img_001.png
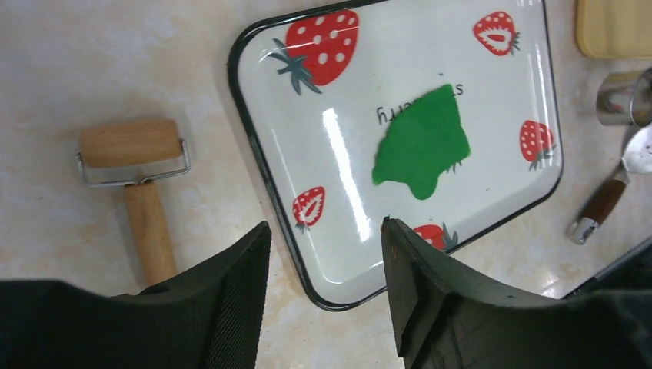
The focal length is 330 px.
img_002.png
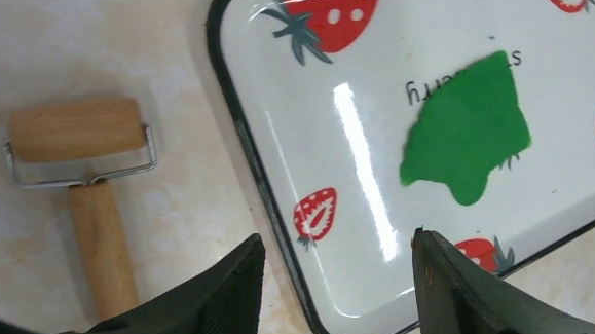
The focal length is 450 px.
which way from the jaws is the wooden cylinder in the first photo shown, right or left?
left
